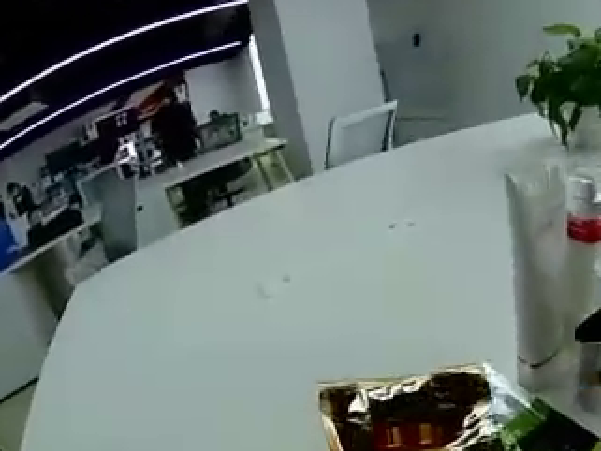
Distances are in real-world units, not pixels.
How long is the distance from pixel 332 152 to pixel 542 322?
3.597ft

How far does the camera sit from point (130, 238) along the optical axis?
1914 millimetres

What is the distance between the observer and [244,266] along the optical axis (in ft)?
2.281

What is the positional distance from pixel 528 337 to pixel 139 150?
5.270m

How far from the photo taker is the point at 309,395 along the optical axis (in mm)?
346

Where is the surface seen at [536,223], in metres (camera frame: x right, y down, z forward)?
(0.141, -0.004, 0.209)

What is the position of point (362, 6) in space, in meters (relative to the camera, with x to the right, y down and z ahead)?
(0.372, -1.767, 2.818)

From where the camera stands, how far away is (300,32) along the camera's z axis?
106.88 inches

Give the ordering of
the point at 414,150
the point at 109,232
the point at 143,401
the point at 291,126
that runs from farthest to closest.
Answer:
1. the point at 291,126
2. the point at 109,232
3. the point at 414,150
4. the point at 143,401

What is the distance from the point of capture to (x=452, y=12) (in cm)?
273.9

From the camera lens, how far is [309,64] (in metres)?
2.799

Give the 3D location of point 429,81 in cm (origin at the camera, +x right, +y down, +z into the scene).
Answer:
(107.1, -131.8, 324.9)

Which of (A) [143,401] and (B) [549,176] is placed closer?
(B) [549,176]

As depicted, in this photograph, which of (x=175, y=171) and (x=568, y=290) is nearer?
(x=568, y=290)

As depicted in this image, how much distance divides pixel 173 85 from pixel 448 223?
17.186ft

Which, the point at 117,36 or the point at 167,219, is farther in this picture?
the point at 117,36

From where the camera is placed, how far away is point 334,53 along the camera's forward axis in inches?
111.85

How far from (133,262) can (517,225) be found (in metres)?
0.958

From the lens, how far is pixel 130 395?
43.9 cm

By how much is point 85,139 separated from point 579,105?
5.277m

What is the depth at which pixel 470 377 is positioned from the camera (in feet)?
0.410

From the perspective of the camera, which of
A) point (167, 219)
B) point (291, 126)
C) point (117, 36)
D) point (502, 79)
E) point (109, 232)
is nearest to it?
point (109, 232)

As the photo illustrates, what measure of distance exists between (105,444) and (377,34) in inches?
158.69
